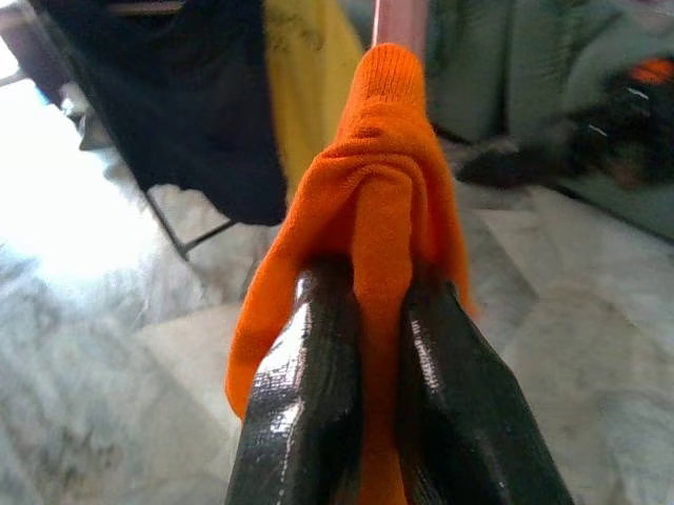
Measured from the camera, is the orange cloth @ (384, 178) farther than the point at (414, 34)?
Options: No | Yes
No
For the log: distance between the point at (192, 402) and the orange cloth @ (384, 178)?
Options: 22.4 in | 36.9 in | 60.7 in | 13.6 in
36.9 in
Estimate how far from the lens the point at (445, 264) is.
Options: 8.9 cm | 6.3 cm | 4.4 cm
8.9 cm
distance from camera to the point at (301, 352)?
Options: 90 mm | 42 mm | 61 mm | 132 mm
61 mm
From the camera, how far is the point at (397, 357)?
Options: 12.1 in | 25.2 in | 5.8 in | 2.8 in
2.8 in
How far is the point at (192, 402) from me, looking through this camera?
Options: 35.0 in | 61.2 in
35.0 in
